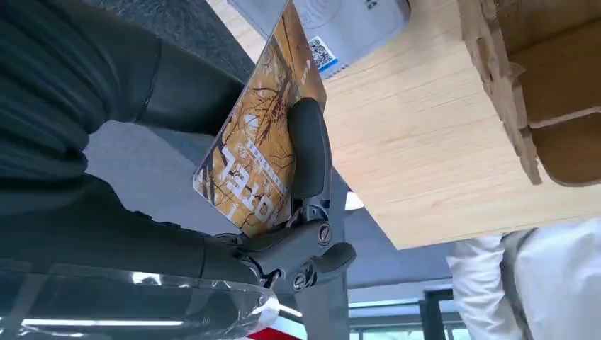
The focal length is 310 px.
Please tell me the depth of the sensor at <341, 24> as seen from the camera.
A. 41 centimetres
B. 20 centimetres
C. 82 centimetres
B
Please tell me the depth of pixel <536, 35> as seen from the camera.
A. 28 centimetres
B. 16 centimetres
B
Please tell me the depth of pixel <551, 88> as seen from the camera.
A. 2 centimetres
B. 7 centimetres
C. 4 centimetres
D. 14 centimetres
D
Please tell me the depth of pixel <576, 254> as seen from the camera.
A. 56 centimetres
B. 105 centimetres
A
Please tell me the depth of pixel <574, 179> as seen from the camera.
A. 15 centimetres
B. 4 centimetres
C. 7 centimetres
A
Please tell me the depth of pixel <526, 217> as seen from the camera.
A. 16 centimetres
B. 46 centimetres
C. 27 centimetres
B
